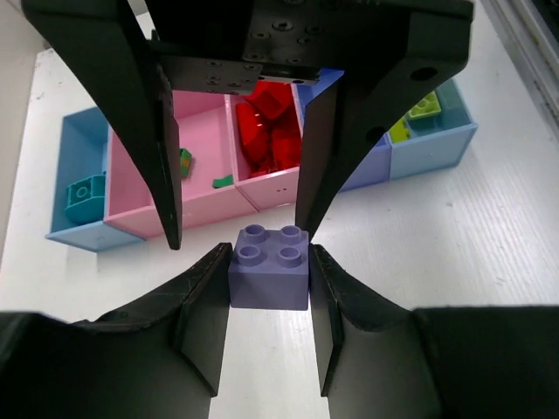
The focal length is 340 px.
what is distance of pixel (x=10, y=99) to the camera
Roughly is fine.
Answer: approx. 0.55 m
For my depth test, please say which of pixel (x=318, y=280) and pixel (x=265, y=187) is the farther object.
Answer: pixel (x=265, y=187)
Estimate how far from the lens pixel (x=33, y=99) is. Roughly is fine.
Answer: approx. 0.58 m
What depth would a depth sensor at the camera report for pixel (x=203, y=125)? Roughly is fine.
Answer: approx. 0.46 m
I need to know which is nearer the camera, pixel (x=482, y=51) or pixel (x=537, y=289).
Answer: pixel (x=537, y=289)
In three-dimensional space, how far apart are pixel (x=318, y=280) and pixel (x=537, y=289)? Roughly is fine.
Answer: approx. 0.30 m
